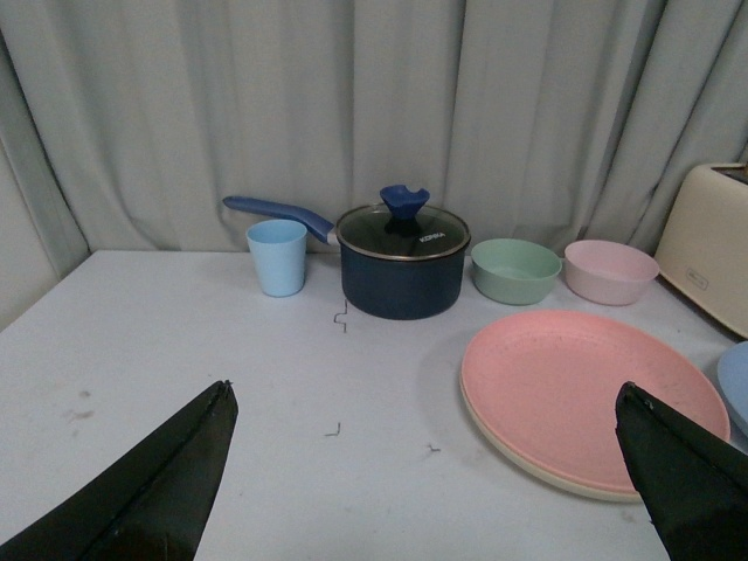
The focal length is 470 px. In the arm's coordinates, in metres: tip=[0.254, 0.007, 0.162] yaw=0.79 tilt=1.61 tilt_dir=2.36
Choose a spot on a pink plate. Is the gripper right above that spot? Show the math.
Pink plate: at (584, 393)
Spot straight below the gripper: below the image
Offset right in the image: about 0.209 m
Offset up in the image: about 0.276 m
Image right, in the arm's axes = (cos(yaw), sin(yaw)) = (cos(0.79), sin(0.79)) = (0.704, 0.710)
Image up, in the arm's axes = (-sin(yaw), cos(yaw)) = (-0.710, 0.704)
Move = offset right * image right + offset up * image up = 0.209 * (0.704, 0.710) + 0.276 * (-0.710, 0.704) = (-0.049, 0.343) m
Goal = tip + move = (0.254, 0.007) + (-0.049, 0.343) = (0.205, 0.350) m
Length of the move = sqrt((-0.049)^2 + 0.343^2) = 0.346 m
Lined up (within 0.02 m)? 0.346 >= 0.02, so no
